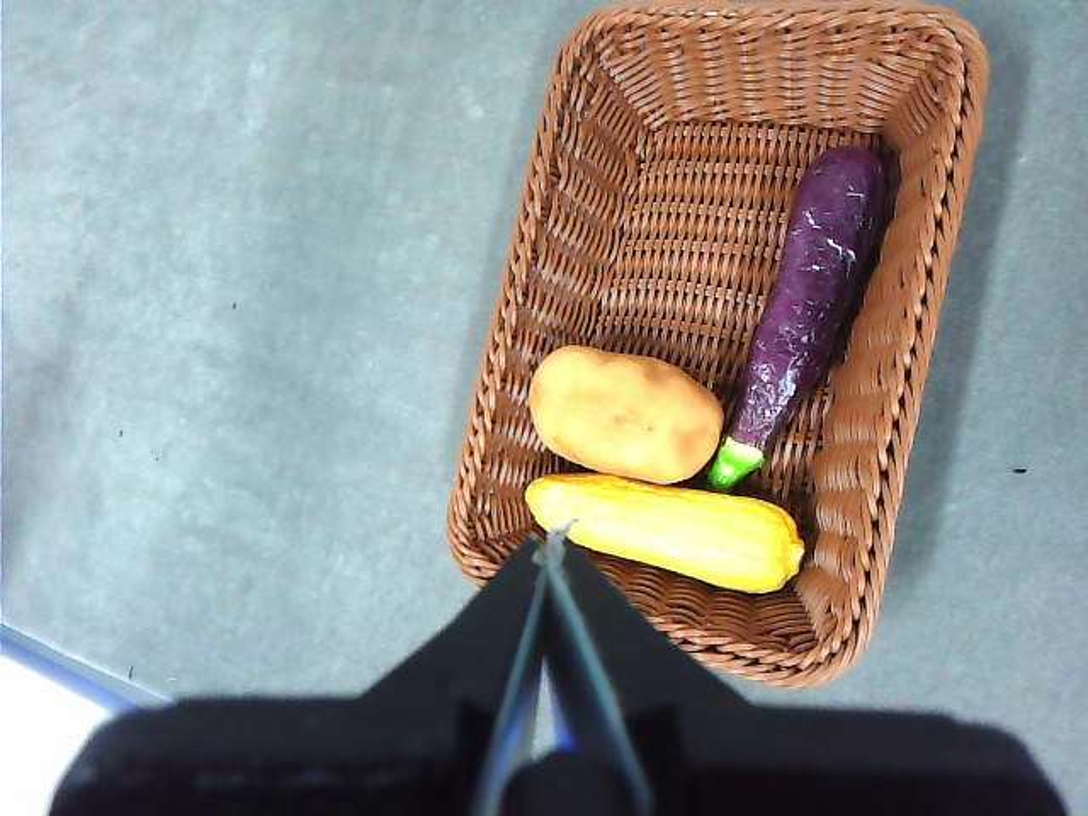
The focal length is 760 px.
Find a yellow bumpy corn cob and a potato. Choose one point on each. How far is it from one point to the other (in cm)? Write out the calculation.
Yellow bumpy corn cob: pixel (667, 529), depth: about 34.5 cm
Potato: pixel (624, 413), depth: about 33.8 cm
Difference in the image plane: about 5.6 cm
Depth difference = 34.5 - 33.8 = 0.7 cm
Straight-line distance = sqrt(difference in the image plane^2 + depth difference^2) = sqrt(5.6^2 + 0.7^2) = 5.6 cm
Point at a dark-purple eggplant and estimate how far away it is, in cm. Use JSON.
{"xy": [811, 310], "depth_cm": 34.0}
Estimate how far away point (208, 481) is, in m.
0.49
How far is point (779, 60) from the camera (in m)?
0.36
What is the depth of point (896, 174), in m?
0.36
